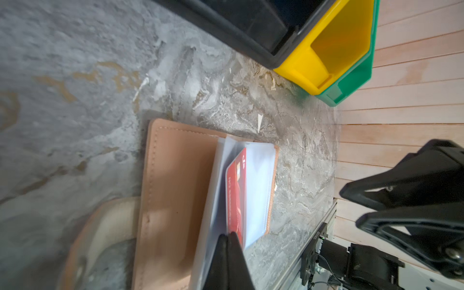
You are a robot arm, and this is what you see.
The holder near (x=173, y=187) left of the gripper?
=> Yes.
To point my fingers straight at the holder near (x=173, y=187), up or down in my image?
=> Up, toward the holder near (x=173, y=187).
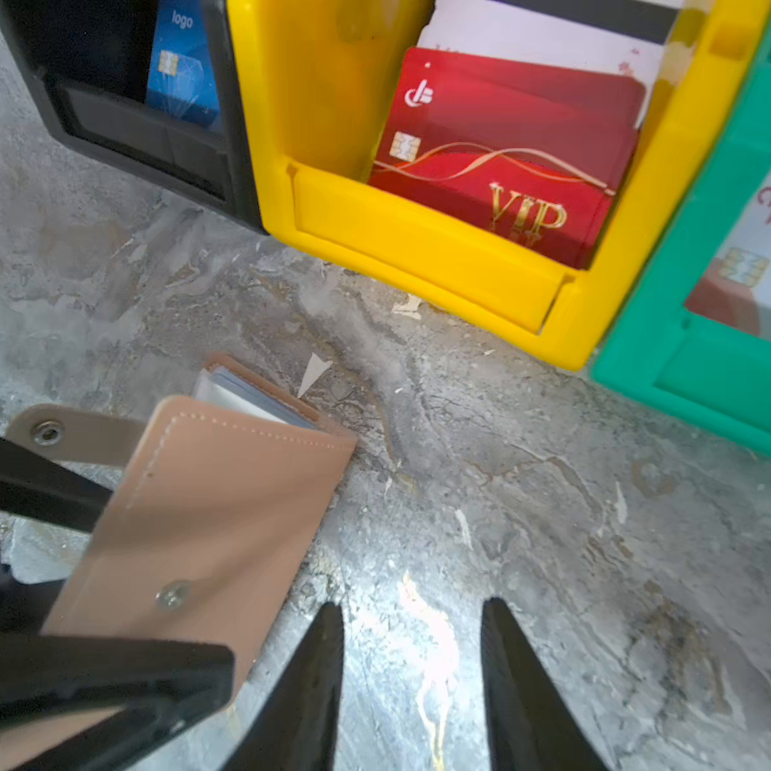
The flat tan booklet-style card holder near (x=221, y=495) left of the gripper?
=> Yes.
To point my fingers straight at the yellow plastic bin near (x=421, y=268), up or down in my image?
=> Up, toward the yellow plastic bin near (x=421, y=268).
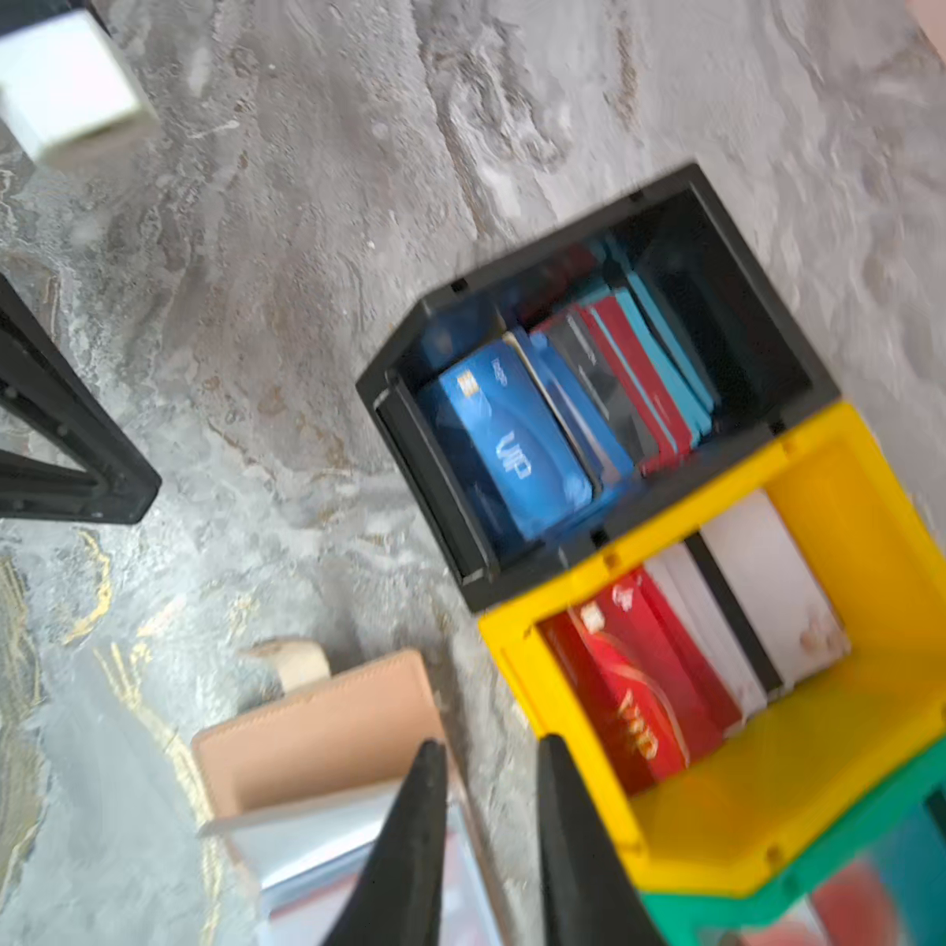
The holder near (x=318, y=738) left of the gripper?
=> Yes.
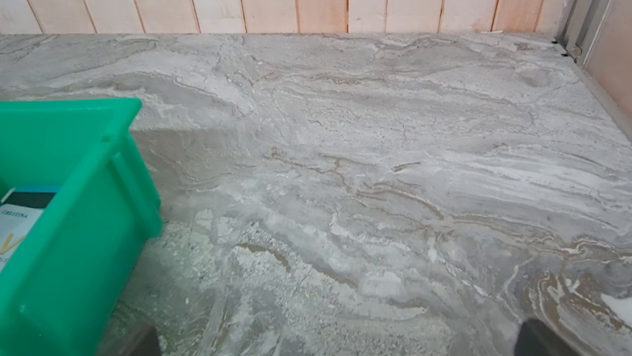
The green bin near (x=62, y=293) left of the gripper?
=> Yes.
